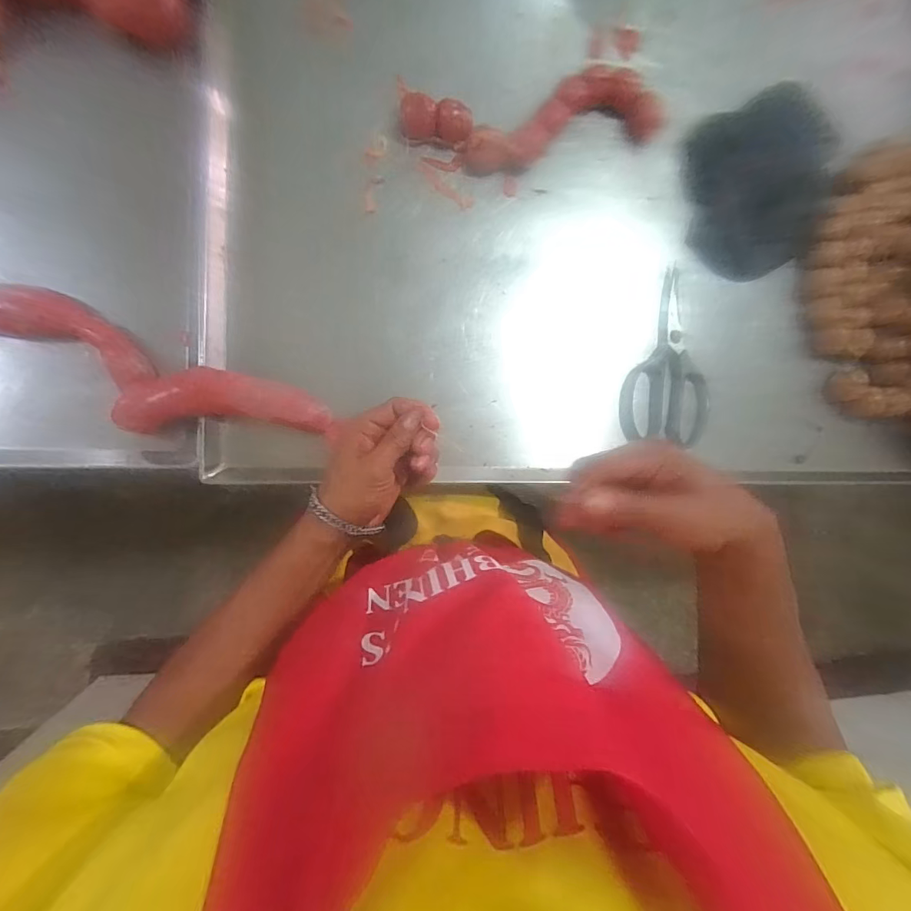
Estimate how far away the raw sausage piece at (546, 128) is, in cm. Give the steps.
Opposite edges: (403, 139), (661, 102)
Actual span parallel to the image plane ~ 27.3 cm
Span in pixels = sqrt((661 - 403)**2 + (139 - 102)**2) = 261 px
Focal length ~ 450 px
Distance = focal length * actual span / span in pixels = 450 * 27.3 / 261 = 47.1 cm
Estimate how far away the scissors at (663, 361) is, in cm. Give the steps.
Opposite edges: (675, 266), (658, 438)
Actual span parallel to the image plane ~ 19.9 cm
Span in pixels = sqrt((675 - 658)**2 + (438 - 266)**2) = 173 px
Distance = focal length * actual span / span in pixels = 450 * 19.9 / 173 = 51.8 cm
